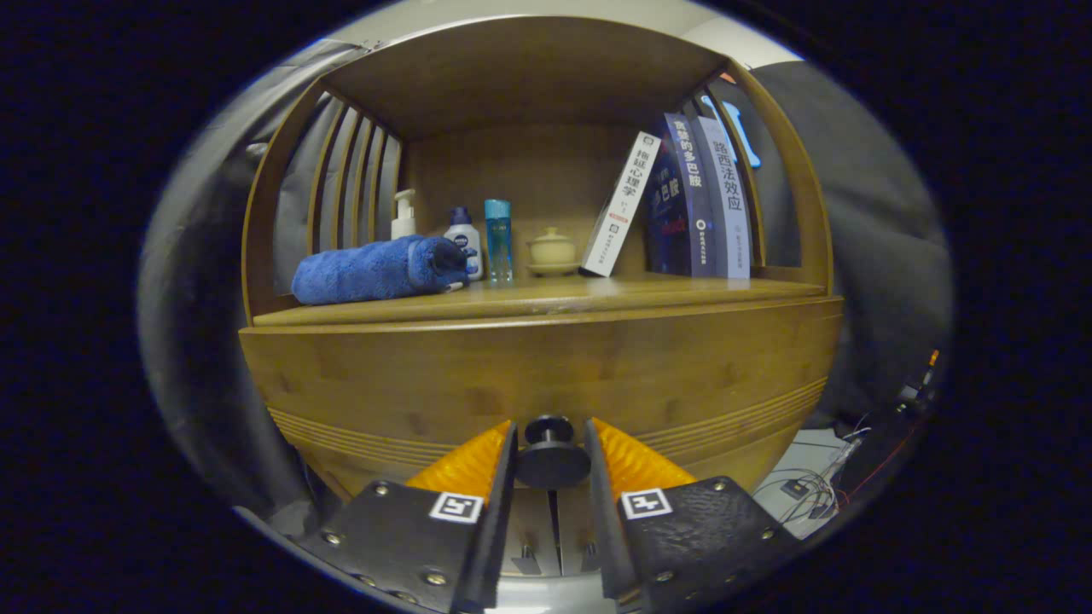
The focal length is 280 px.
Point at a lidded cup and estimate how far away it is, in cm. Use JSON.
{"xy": [554, 249], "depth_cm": 39.0}
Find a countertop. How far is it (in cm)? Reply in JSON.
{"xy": [648, 292], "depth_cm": 16.3}
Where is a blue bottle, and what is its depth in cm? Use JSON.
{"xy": [498, 239], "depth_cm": 40.9}
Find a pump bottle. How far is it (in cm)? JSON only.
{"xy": [403, 215], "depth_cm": 38.1}
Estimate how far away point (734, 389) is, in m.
0.153
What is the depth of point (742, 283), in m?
0.214
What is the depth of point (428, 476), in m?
0.080
